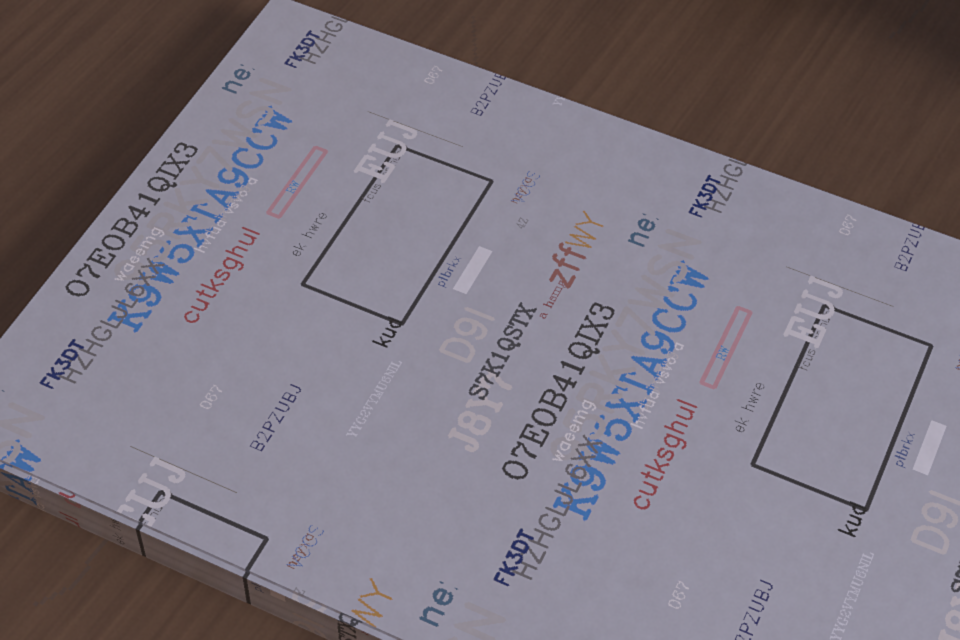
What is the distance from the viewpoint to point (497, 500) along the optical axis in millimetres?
299

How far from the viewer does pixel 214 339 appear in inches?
12.49

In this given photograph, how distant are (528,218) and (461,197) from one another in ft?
0.04

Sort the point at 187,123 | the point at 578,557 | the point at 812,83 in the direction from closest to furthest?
1. the point at 578,557
2. the point at 187,123
3. the point at 812,83

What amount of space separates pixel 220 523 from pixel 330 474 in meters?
0.02

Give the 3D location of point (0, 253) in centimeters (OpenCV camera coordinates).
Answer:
(-9.1, -1.3, 34.0)

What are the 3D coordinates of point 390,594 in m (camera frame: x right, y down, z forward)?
(-0.014, 0.044, 0.288)

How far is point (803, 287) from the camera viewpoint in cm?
32.8

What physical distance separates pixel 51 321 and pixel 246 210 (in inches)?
1.66

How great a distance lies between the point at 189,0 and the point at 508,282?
0.353 feet

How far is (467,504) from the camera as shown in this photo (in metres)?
0.30

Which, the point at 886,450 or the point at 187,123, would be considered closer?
the point at 886,450

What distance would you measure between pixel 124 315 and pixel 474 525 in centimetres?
7.6

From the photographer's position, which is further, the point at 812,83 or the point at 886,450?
the point at 812,83

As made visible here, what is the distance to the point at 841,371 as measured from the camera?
0.32 meters

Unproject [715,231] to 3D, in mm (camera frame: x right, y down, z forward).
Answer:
(44, -17, 335)

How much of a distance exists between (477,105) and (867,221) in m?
0.08

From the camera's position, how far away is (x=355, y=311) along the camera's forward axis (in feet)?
1.06

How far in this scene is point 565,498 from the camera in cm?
30.0

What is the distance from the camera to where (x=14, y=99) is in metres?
0.36

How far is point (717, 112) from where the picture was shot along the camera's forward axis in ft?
1.21

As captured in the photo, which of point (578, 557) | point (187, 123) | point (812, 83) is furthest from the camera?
point (812, 83)

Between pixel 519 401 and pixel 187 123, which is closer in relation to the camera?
pixel 519 401
